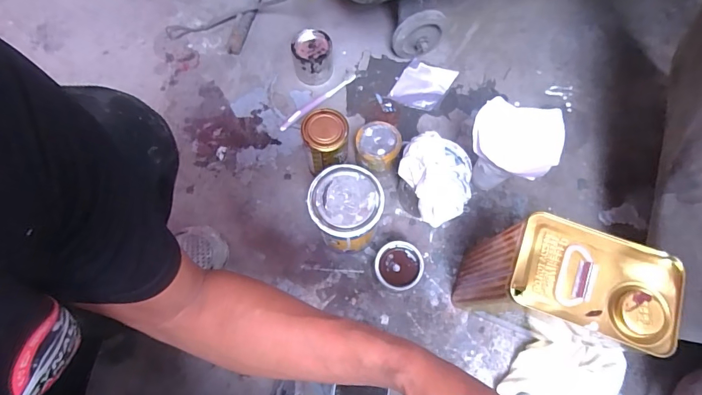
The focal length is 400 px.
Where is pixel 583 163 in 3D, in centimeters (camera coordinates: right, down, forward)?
(43.2, -6.4, 73.7)

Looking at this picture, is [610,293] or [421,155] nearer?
[610,293]

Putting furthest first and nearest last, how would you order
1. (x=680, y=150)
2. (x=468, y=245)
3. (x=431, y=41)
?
(x=431, y=41) → (x=468, y=245) → (x=680, y=150)

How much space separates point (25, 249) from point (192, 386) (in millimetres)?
478

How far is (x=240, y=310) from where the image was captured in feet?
1.142

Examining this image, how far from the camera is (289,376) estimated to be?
1.142 feet

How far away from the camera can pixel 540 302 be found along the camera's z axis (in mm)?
399

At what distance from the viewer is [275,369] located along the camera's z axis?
34.5 cm

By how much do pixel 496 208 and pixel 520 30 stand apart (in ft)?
1.335

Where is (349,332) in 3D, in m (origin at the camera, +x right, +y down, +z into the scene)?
(-0.001, 0.112, 0.327)

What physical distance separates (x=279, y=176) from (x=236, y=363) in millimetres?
420

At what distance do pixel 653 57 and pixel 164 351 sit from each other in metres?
1.071

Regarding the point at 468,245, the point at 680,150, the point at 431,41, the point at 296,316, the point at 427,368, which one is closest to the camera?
the point at 427,368

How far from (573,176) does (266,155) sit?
56.7cm

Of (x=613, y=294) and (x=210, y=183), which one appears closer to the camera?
(x=613, y=294)

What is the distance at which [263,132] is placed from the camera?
2.480ft

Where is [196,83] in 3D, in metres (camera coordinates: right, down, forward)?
(-0.306, -0.225, 0.784)

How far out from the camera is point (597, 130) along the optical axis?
2.502ft

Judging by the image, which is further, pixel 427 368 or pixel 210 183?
pixel 210 183

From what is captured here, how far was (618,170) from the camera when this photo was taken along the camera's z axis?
28.74 inches

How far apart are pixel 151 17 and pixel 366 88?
0.490 m

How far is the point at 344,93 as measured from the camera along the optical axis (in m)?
0.776

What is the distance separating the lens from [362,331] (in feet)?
1.077
